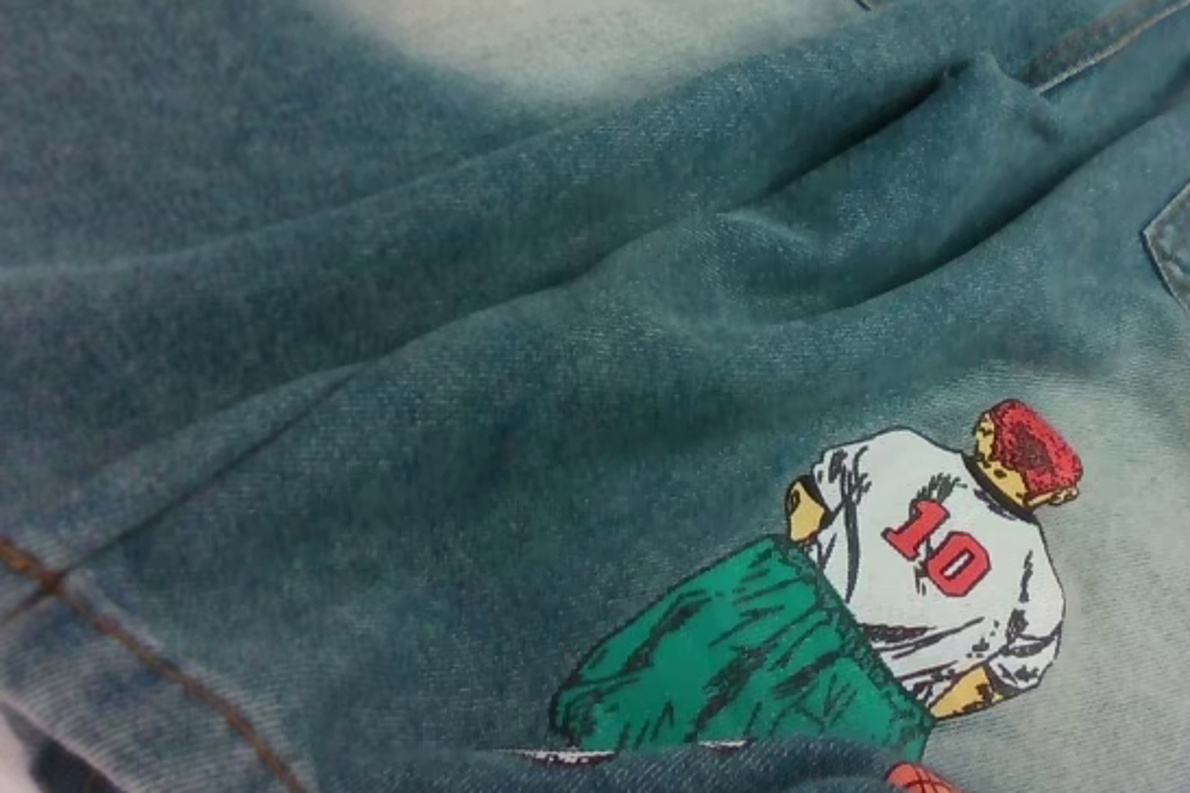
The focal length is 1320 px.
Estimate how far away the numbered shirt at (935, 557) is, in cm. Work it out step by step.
True size ≈ 5.6 cm
Opposite edges: (860, 443), (1022, 689)
Size in the image = √((1022 - 860)² + (689 - 443)²) = 295 px
Distance from the camera = focal length × true size / size in the image = 1320 × 5.6 / 295 = 25.1 cm
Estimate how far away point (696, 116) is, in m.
0.266
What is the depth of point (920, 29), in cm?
30.2
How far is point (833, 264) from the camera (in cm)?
27.3
